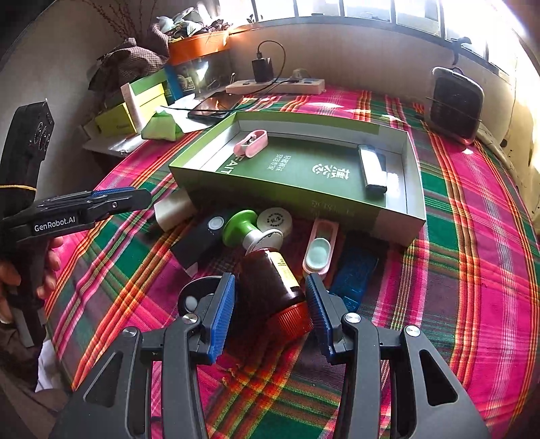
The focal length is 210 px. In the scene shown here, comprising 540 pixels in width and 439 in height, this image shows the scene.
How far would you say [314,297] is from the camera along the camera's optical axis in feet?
0.314

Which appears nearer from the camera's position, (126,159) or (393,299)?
(393,299)

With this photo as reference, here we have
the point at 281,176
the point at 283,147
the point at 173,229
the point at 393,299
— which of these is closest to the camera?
the point at 393,299

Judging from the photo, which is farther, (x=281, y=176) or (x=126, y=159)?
(x=126, y=159)

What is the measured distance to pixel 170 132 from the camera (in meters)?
0.310

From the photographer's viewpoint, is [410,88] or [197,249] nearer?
[197,249]

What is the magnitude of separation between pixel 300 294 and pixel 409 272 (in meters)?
0.092

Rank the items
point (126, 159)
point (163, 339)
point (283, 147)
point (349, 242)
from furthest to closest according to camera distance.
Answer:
point (126, 159)
point (283, 147)
point (349, 242)
point (163, 339)

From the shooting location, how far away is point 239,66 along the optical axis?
1.849 feet

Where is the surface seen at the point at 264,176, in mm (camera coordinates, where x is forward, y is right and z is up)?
(215, -4, 53)

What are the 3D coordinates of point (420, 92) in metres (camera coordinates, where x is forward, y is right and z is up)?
(0.347, 0.401, 0.355)

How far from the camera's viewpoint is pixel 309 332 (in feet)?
0.387

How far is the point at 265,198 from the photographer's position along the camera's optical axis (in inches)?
6.73

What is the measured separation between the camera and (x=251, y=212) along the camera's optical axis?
152 mm

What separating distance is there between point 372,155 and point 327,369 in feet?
0.690

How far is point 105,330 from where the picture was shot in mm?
127

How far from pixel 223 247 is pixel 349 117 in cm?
29.7

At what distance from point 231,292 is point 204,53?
0.666 m

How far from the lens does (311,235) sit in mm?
141

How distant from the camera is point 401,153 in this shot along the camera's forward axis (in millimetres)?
212

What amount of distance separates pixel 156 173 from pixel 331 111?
1.017 ft

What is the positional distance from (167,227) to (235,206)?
7.0 centimetres

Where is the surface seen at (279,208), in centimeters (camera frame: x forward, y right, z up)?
(16.2, 0.9, 1.4)
